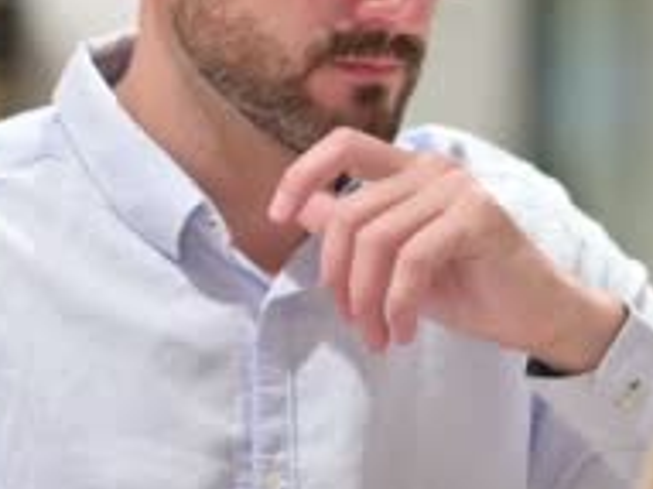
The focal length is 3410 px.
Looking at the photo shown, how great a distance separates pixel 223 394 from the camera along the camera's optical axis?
203 centimetres

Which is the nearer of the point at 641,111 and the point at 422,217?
the point at 422,217

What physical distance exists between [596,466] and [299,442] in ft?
0.85

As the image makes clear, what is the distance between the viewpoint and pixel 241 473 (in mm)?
2026

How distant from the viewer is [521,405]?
7.15ft

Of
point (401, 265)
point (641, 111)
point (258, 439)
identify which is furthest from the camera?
point (641, 111)

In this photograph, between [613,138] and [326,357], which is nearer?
[326,357]

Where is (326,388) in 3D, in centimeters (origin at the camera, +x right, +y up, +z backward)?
(0, -9, -206)

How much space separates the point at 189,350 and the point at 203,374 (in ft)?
0.05

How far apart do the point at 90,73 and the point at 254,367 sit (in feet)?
0.73

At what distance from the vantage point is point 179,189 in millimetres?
2064

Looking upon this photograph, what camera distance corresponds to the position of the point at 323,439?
80.7 inches

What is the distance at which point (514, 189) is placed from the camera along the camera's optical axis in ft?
7.60

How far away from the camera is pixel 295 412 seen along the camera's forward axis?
2.05 m

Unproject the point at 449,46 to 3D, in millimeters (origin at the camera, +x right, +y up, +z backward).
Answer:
(437, 705, -12113)

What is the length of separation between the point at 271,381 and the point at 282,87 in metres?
0.18

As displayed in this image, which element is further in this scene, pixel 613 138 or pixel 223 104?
pixel 613 138

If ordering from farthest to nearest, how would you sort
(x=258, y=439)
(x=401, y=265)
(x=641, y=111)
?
(x=641, y=111) → (x=258, y=439) → (x=401, y=265)

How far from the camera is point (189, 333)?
203cm

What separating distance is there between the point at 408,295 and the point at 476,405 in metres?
0.42

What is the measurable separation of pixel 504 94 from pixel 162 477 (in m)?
11.5

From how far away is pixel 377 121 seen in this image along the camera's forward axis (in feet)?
6.57

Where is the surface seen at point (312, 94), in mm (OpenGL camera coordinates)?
(-8, 88, -2006)
